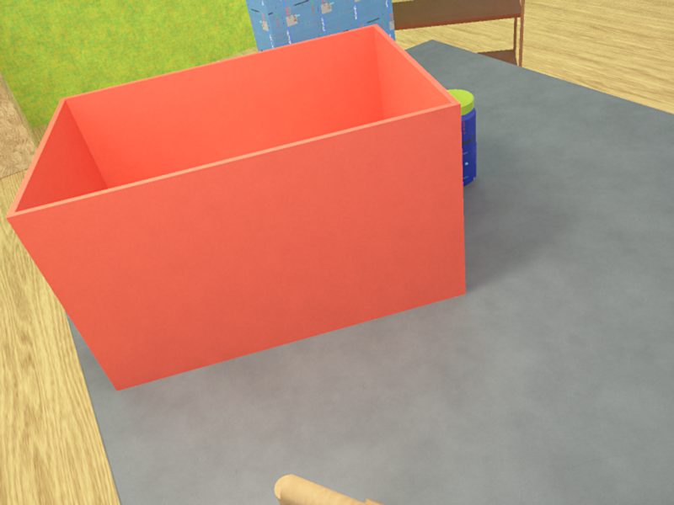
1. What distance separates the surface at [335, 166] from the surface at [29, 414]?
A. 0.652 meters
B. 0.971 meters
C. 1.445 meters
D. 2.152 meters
C. 1.445 meters
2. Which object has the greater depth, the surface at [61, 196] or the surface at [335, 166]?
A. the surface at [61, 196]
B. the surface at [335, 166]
A. the surface at [61, 196]
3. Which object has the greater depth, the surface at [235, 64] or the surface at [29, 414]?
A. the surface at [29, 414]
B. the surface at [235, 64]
A. the surface at [29, 414]
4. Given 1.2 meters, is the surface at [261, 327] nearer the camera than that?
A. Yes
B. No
A. Yes
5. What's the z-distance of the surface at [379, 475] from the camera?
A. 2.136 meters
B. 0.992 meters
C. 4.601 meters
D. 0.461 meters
D. 0.461 meters
